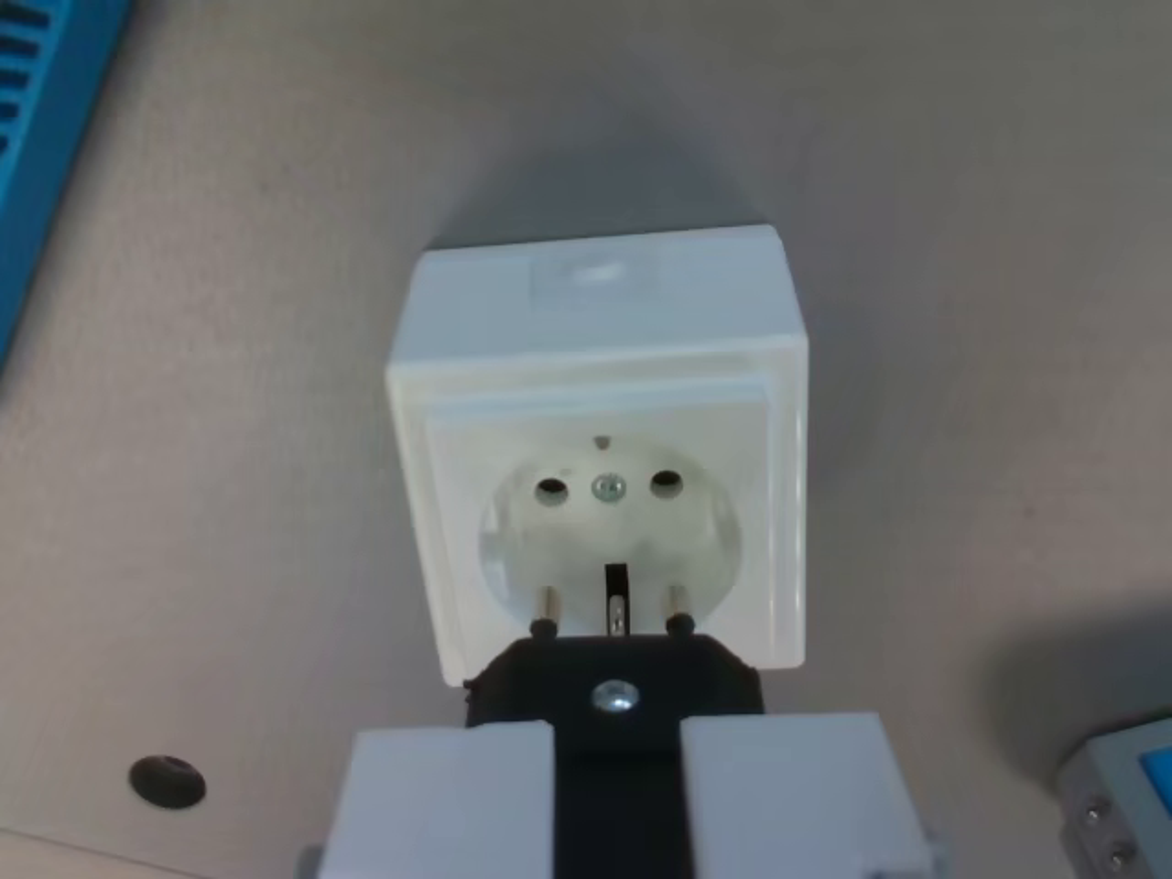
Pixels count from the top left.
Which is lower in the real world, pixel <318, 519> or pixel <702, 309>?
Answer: It's pixel <318, 519>.
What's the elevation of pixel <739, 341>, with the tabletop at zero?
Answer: Its height is 4.4 centimetres.
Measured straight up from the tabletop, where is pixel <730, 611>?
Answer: It's 5.0 centimetres up.
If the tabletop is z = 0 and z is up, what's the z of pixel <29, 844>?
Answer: Its height is 0.0 centimetres.
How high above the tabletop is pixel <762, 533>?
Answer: Its height is 5.0 centimetres.
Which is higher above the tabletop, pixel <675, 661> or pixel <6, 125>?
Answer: Pixel <675, 661> is higher.
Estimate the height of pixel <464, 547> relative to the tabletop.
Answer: It's 4.9 centimetres up.
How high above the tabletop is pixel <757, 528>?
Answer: It's 5.0 centimetres up.
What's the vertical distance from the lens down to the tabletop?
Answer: It's 18.8 centimetres up.
